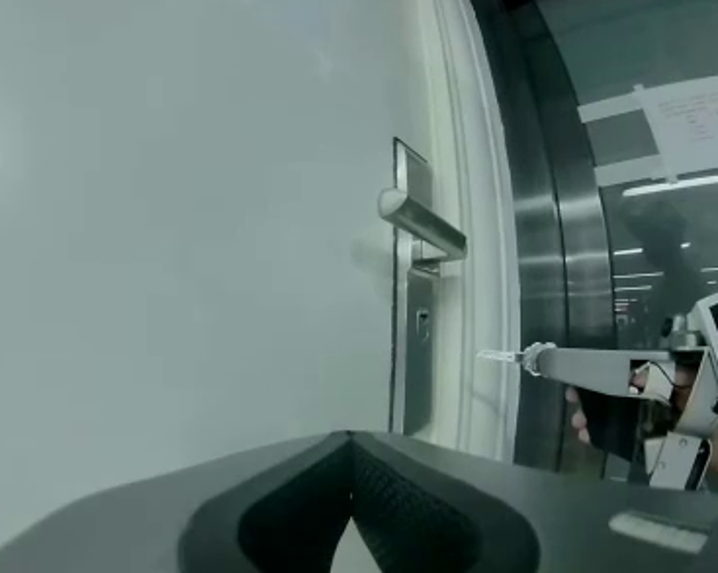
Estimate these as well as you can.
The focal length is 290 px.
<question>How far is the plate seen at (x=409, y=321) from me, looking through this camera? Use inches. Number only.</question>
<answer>11.5</answer>
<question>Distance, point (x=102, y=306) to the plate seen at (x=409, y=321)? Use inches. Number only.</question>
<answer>9.8</answer>
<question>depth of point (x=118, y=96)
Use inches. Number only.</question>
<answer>4.7</answer>
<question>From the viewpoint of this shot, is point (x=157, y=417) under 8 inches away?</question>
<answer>Yes.</answer>
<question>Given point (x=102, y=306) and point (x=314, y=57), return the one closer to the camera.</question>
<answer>point (x=102, y=306)</answer>
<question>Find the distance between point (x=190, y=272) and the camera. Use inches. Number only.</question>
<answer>6.0</answer>
